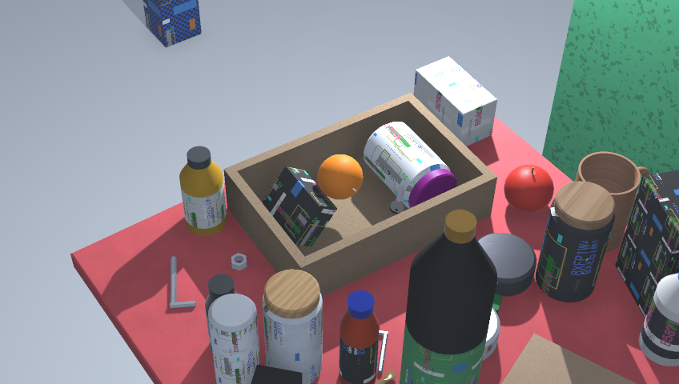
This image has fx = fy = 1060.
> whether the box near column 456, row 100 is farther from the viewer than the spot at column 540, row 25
no
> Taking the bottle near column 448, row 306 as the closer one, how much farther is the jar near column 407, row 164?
0.37 m
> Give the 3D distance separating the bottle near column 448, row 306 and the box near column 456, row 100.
0.53 m
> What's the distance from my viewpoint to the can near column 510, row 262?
1.34 m
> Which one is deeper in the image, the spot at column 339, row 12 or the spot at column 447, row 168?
the spot at column 339, row 12
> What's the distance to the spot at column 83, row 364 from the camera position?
2.35 m
